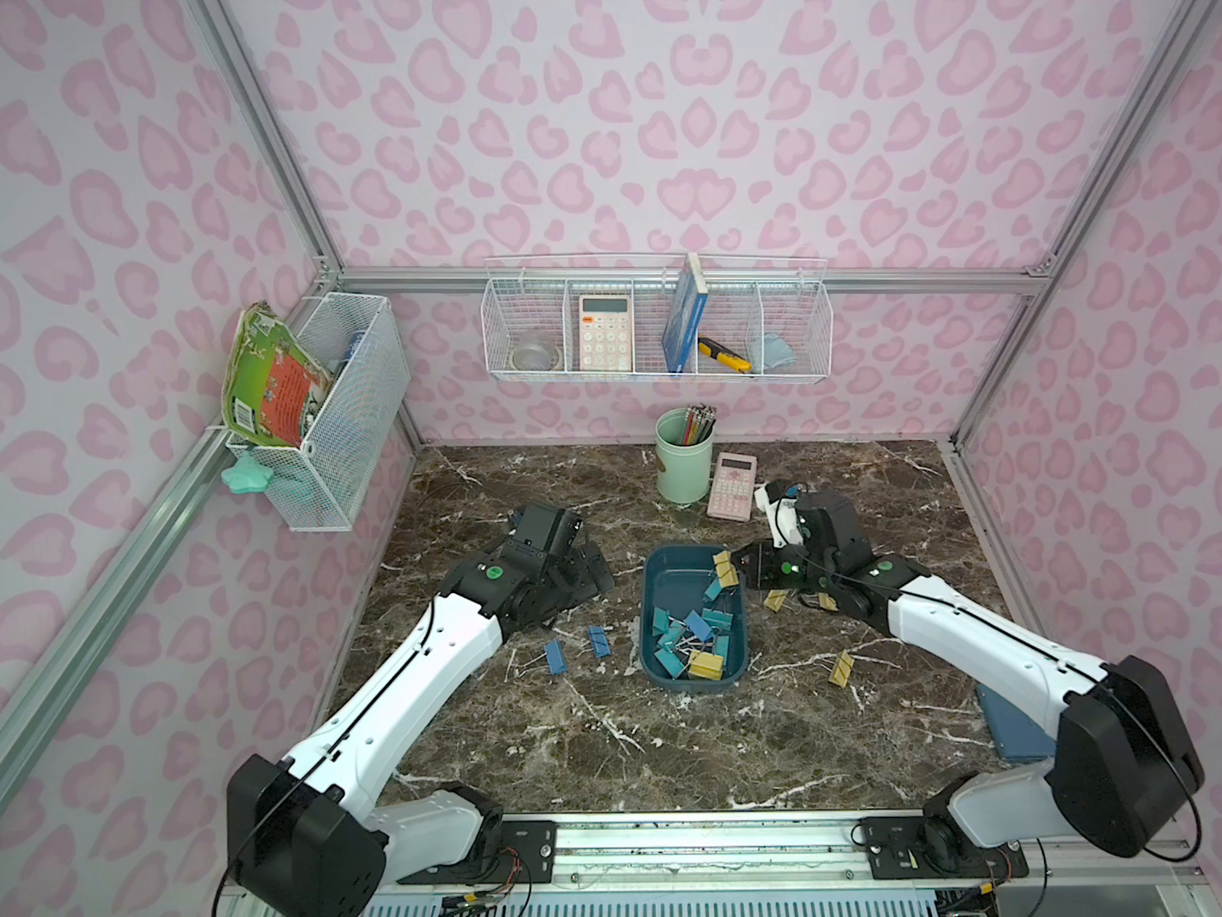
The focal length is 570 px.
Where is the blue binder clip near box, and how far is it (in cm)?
(597, 635), 94.0 cm
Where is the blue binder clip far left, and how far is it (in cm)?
(556, 649), 92.1 cm
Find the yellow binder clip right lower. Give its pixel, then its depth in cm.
(842, 670), 89.2 cm
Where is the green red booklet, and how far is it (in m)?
(271, 387), 0.745 m
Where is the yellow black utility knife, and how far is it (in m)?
(711, 347), 0.998 m
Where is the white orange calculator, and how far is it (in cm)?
(604, 320), 95.4 cm
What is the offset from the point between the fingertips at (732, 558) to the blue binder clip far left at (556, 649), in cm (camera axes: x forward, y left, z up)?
7.4, 27.5, -15.7
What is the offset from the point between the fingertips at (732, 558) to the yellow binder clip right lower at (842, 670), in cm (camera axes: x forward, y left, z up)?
4.6, -17.6, -18.1
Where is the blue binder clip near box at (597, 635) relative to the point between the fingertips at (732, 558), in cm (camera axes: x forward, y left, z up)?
9.4, 21.0, -13.8
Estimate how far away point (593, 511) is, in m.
1.120
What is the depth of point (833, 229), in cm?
93.3
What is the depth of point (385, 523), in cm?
115.8
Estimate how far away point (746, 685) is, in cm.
89.4
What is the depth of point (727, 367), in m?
0.986
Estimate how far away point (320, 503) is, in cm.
77.6
